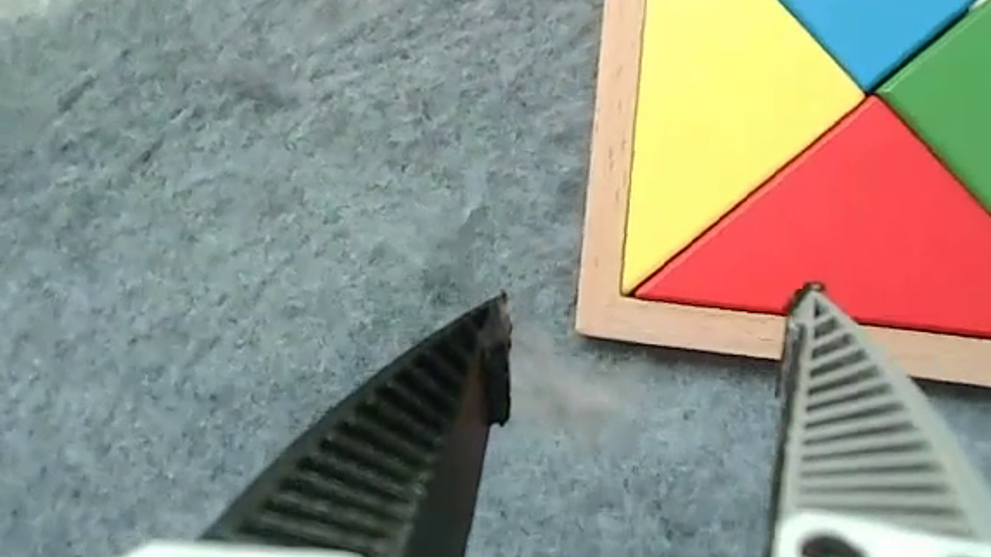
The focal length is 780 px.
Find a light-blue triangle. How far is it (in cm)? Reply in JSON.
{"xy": [870, 25], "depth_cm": 16.7}
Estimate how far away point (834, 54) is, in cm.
16.7
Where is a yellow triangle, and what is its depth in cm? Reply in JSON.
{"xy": [739, 89], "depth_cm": 16.9}
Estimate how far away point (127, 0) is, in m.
0.202
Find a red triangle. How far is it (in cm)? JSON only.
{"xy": [867, 215], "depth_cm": 16.4}
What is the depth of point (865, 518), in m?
0.078
